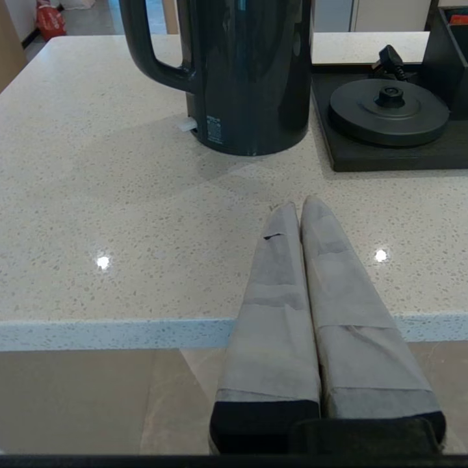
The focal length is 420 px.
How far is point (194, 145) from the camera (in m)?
0.479
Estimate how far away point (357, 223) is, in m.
0.385
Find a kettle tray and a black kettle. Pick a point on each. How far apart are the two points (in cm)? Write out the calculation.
Kettle tray: at (467, 146), depth ≈ 47.3 cm
Black kettle: at (246, 72), depth ≈ 40.5 cm
Gap in the image plane ≈ 25.4 cm
Depth gap = 47.3 - 40.5 = 6.8 cm
Straight-line distance = √(gap in the image plane² + depth gap²) = √(25.4² + 6.8²) = 26.3 cm
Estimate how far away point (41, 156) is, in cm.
46.3
